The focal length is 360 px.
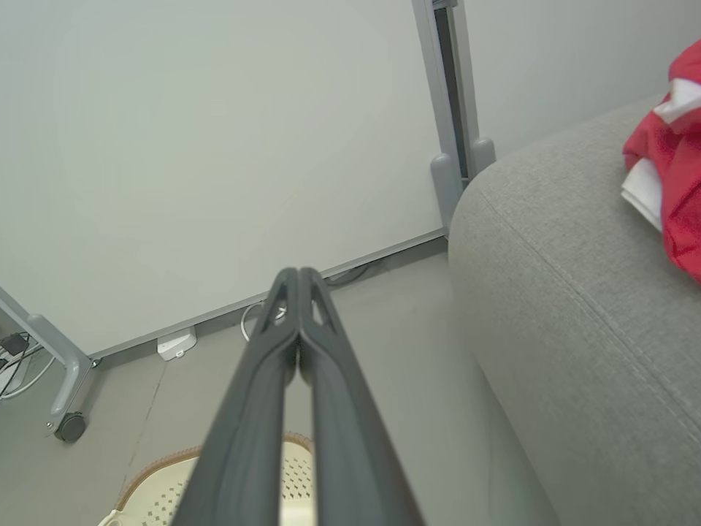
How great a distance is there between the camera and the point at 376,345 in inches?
28.00

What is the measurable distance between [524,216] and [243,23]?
485mm

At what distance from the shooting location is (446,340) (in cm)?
67.9

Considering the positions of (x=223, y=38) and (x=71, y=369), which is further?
(x=71, y=369)

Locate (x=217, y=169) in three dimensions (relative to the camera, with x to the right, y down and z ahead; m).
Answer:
(-0.246, -0.174, 0.633)

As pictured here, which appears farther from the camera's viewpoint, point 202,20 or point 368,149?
point 368,149

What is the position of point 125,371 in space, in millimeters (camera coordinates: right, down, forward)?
(-589, 286, 866)

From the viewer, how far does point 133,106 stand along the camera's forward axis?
0.546 m

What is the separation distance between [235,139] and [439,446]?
593 mm

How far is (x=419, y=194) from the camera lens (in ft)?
2.439

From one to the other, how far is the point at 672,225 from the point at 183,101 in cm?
62.2

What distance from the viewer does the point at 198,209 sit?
0.669 metres

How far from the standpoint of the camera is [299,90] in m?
0.587

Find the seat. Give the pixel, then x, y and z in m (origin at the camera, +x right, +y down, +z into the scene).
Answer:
[574, 306], at (0.149, 0.029, 0.259)

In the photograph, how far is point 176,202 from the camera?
25.72 inches

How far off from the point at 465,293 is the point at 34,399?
117.8cm

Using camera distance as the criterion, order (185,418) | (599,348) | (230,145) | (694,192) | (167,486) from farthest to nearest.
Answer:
1. (185,418)
2. (230,145)
3. (167,486)
4. (599,348)
5. (694,192)

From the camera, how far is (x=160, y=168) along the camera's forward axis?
2.004 feet
